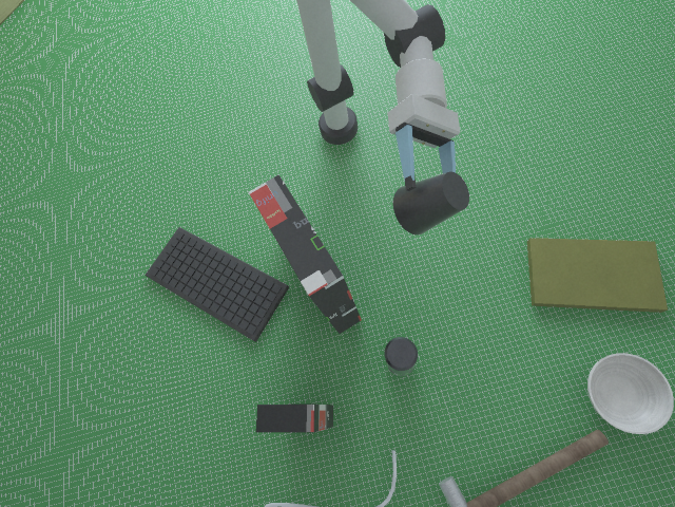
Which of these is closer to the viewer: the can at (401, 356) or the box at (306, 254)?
The box sits closer.
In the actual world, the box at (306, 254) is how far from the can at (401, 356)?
They're about 23.8cm apart.
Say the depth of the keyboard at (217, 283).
The keyboard at (217, 283) sits about 87.1cm away.
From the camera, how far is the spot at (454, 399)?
74.7cm.
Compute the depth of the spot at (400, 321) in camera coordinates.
I'd say 80.8cm.
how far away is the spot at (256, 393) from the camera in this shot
Somewhere near 79.8cm.
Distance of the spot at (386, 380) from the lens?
The spot at (386, 380) sits about 77.4cm away.
